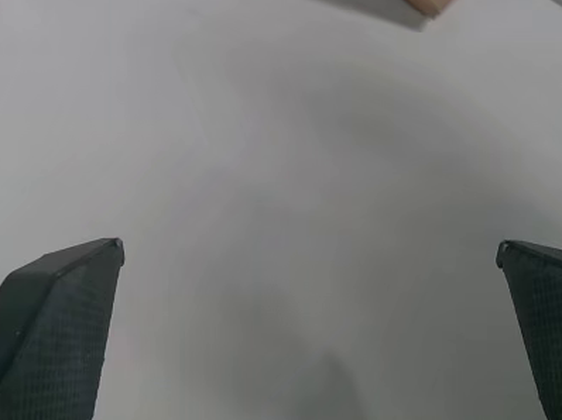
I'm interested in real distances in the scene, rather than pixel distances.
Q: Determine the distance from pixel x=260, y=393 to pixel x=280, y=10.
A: The distance is about 151 mm.
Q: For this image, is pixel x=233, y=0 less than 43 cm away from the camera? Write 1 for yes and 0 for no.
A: 1
